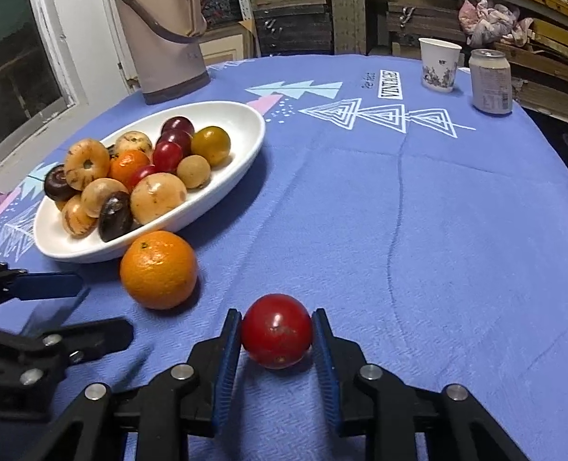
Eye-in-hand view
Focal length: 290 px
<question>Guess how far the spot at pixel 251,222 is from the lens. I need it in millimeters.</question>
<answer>208 mm from the camera.</answer>
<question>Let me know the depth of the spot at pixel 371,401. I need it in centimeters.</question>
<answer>The spot at pixel 371,401 sits about 6.5 cm away.</answer>
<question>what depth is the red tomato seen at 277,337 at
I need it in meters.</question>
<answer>About 0.104 m from the camera.</answer>
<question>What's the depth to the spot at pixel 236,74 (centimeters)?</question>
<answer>Depth: 55.5 cm.</answer>
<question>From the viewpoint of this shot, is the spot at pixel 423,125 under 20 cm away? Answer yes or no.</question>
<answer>no</answer>
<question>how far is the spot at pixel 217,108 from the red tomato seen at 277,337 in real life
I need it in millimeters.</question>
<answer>296 mm</answer>
